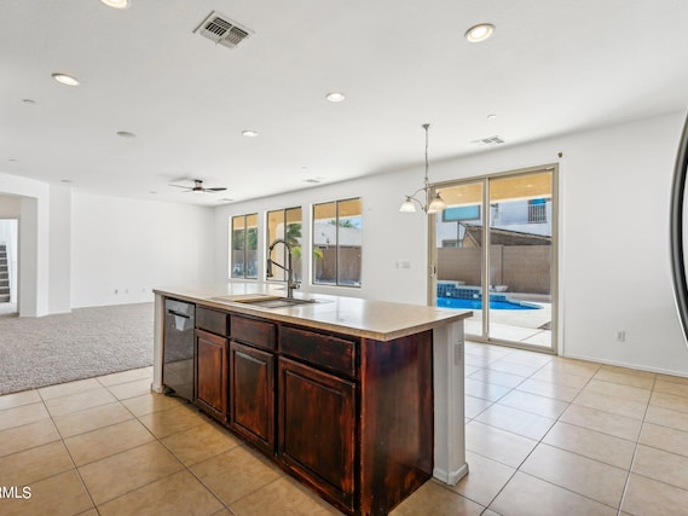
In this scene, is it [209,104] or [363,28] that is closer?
[363,28]

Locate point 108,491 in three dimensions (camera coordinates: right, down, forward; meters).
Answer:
(-1.24, 1.22, 1.79)

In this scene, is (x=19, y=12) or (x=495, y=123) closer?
(x=19, y=12)

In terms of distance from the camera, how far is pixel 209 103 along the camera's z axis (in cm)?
346

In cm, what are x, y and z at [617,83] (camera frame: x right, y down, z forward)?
(240, -154, 319)

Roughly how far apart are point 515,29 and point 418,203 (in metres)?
3.58

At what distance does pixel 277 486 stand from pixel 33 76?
3693 millimetres

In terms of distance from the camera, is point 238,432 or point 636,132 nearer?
point 238,432

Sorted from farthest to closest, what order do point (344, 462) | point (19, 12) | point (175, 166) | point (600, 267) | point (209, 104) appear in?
point (175, 166)
point (600, 267)
point (209, 104)
point (19, 12)
point (344, 462)

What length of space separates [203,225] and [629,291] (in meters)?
9.99

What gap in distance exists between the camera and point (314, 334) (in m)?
1.76

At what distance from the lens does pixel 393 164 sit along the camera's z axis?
5.88 meters

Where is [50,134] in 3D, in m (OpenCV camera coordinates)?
(-3.65, -1.53, 4.22)

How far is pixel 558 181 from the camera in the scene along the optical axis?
4.55m

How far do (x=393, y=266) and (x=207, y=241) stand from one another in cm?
675

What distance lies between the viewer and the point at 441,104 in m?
3.54

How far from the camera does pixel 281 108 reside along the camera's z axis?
360 centimetres

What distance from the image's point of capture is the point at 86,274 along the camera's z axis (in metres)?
8.18

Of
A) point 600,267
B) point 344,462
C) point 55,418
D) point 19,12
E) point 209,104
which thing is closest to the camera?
point 344,462

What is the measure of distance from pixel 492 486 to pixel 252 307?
1685 millimetres

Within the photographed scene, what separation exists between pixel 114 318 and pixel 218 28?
6345 mm

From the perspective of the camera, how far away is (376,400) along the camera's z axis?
160 centimetres

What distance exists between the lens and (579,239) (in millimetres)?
4381
